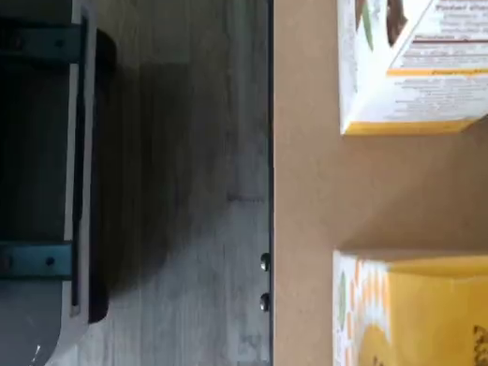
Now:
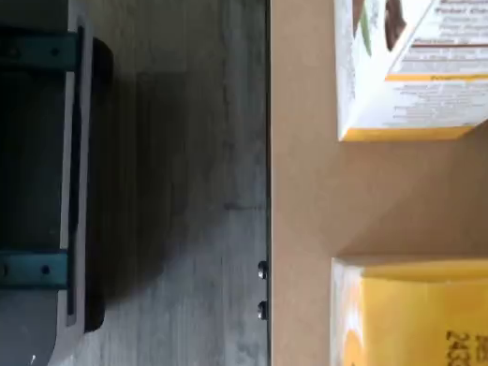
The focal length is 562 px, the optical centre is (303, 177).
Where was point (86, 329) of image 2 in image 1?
[90, 320]
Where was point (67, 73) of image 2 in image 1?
[71, 65]
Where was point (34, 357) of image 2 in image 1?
[38, 347]
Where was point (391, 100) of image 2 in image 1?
[392, 94]
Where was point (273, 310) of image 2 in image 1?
[276, 301]
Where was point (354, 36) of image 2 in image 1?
[356, 31]
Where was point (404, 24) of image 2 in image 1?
[405, 20]
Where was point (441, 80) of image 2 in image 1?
[442, 74]
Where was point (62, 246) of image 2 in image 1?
[66, 238]
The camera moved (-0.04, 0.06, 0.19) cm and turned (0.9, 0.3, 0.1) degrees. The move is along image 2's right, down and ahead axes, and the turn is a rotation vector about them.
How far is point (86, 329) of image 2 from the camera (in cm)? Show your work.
In image 1: (90, 320)
Lens distortion: small
Corrected for the turn = (90, 320) rotated by (-0.9, -0.3, -0.1) degrees = (86, 330)
Shift in y = 330 − 329 = 1 px, too small to triangulate
Estimated depth ≈ 78.9 cm
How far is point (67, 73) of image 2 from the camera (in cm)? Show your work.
In image 1: (71, 65)
Lens distortion: small
Corrected for the turn = (71, 65) rotated by (-0.9, -0.3, -0.1) degrees = (68, 74)
Shift in x = 68 − 67 = 1 px, too small to triangulate
Estimated depth ≈ 64.4 cm
